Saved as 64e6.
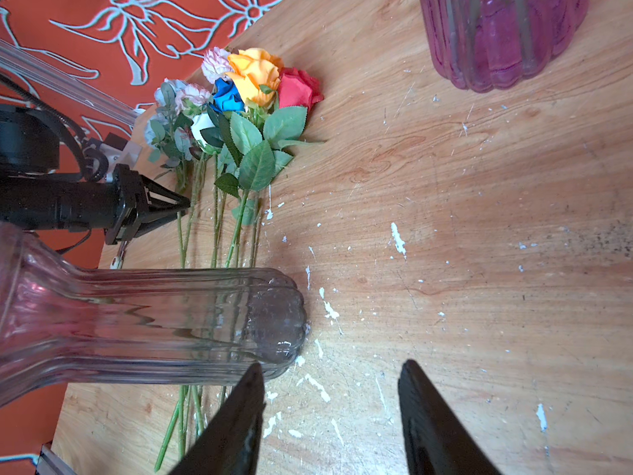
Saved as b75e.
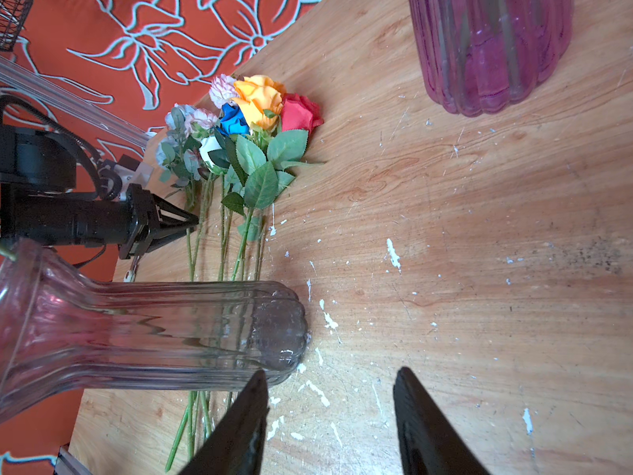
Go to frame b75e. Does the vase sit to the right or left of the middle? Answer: Right
